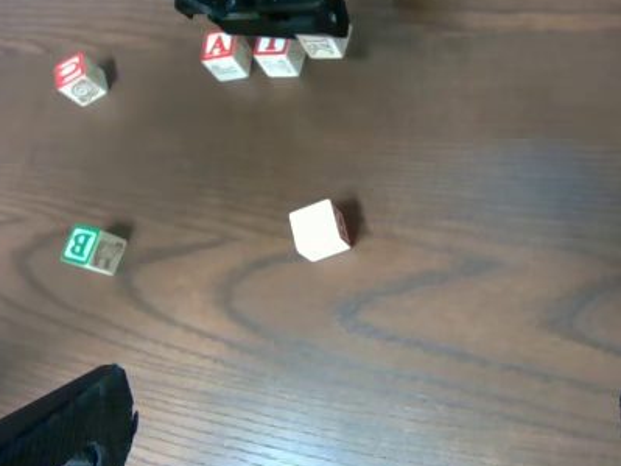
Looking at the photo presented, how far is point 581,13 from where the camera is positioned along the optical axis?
1.143 ft

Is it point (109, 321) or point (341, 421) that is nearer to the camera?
point (341, 421)

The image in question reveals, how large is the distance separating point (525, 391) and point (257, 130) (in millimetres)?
281

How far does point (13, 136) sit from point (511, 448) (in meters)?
0.525

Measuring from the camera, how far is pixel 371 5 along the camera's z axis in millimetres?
421

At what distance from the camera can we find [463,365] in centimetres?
30.8

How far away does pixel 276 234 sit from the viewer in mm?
387

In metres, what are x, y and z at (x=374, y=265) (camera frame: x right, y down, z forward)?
(0.045, 0.023, 0.350)

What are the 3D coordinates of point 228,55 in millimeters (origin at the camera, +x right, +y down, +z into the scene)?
(-67, -146, 420)

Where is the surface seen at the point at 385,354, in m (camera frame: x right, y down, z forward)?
(0.050, 0.079, 0.329)

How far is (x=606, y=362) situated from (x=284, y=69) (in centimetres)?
31.9

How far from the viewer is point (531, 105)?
342 mm

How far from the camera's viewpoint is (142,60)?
19.66 inches

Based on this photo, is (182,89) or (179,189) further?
(182,89)

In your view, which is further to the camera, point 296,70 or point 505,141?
point 296,70

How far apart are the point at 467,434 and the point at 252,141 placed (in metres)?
0.272

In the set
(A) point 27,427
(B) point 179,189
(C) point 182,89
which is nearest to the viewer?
(A) point 27,427

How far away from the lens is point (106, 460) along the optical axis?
9.6cm

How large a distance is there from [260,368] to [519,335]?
17.5cm

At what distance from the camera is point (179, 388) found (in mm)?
378

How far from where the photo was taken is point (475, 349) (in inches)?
12.14

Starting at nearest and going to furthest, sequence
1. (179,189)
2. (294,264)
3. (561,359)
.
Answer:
1. (561,359)
2. (294,264)
3. (179,189)

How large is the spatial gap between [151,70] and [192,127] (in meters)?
0.087
